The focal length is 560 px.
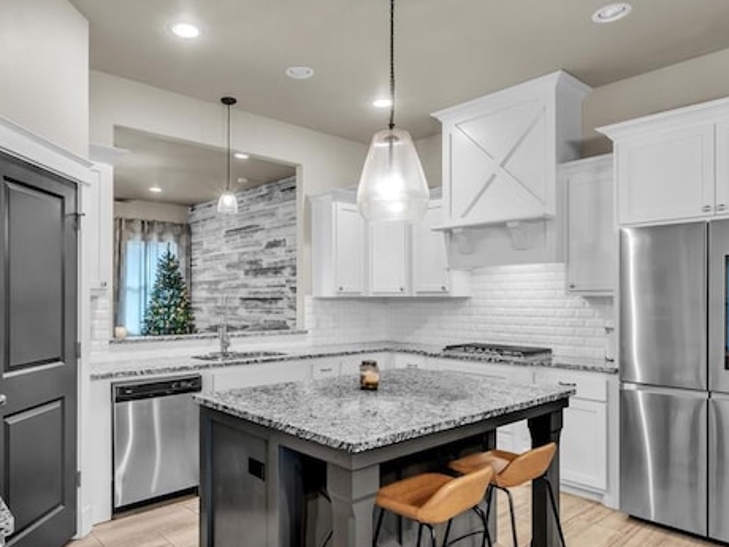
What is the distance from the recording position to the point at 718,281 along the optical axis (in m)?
3.16

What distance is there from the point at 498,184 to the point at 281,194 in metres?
3.13

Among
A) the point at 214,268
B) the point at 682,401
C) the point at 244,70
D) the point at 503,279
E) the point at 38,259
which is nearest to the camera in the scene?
the point at 38,259

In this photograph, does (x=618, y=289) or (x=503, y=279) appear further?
(x=503, y=279)

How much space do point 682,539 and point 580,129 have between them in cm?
293

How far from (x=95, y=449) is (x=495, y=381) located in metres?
2.37

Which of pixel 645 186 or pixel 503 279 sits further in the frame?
pixel 503 279

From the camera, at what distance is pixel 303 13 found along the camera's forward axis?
327cm

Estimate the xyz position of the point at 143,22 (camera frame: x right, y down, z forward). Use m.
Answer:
(-1.30, -1.46, 3.30)

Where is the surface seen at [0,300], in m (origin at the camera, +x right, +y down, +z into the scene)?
(-1.63, 0.12, 2.38)

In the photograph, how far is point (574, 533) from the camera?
322cm

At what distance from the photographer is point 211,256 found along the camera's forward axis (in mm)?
7998

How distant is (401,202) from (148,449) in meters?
2.26

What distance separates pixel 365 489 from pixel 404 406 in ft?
1.72

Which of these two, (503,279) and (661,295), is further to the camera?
(503,279)

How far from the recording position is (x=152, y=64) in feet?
12.6

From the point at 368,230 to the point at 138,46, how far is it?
8.41 ft

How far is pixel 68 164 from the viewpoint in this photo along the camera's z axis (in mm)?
2957

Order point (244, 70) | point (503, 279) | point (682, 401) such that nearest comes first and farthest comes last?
1. point (682, 401)
2. point (244, 70)
3. point (503, 279)

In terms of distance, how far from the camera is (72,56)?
120 inches

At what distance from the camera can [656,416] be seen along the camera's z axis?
334 cm

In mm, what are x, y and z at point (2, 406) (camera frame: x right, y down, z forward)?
(-1625, 596, 2357)

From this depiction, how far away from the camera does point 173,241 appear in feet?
27.8
